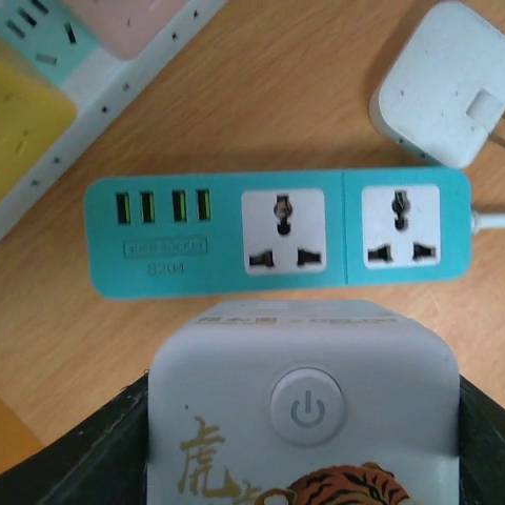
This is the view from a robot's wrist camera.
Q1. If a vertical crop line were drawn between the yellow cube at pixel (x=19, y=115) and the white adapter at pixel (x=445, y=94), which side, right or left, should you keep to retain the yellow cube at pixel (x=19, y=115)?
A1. left

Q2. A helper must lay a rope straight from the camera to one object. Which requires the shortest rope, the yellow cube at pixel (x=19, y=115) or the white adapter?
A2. the yellow cube

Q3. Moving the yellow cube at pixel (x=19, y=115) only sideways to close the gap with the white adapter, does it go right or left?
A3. right

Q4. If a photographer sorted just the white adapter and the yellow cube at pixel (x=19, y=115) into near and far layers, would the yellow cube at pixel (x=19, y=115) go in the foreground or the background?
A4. the foreground

